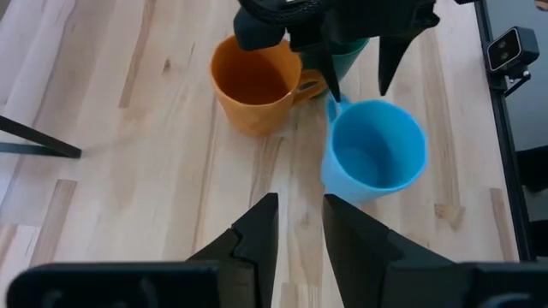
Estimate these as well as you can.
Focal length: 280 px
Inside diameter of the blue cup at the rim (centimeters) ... 8 centimetres
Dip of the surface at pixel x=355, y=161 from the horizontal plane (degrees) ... 7°
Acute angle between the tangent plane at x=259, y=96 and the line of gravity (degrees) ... 73°
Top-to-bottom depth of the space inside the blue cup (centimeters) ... 8 centimetres
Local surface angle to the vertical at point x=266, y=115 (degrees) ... 4°
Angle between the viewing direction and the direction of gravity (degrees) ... 18°
